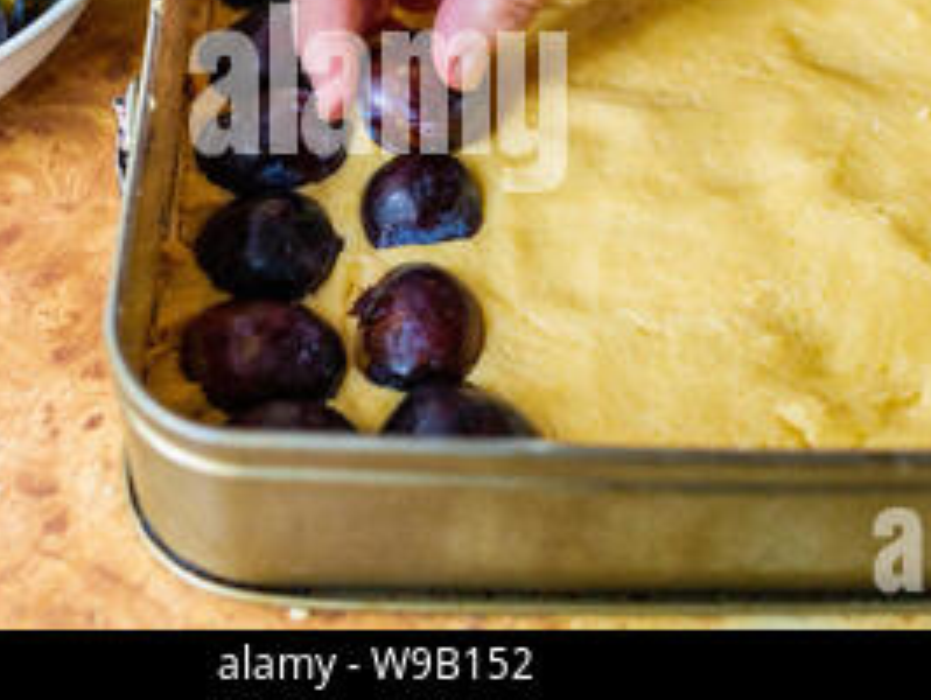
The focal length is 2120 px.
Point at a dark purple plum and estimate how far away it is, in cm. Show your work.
Position in the image: (260, 355)
Edges: (183, 351), (344, 358)
Span in pixels = sqrt((344 - 183)^2 + (358 - 351)^2) = 161 px
True span ≈ 3.9 cm
Depth = focal length * true span / span in pixels = 2120 * 3.9 / 161 = 51.4 cm
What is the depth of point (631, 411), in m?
0.513
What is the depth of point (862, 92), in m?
0.586
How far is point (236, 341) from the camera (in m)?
0.513
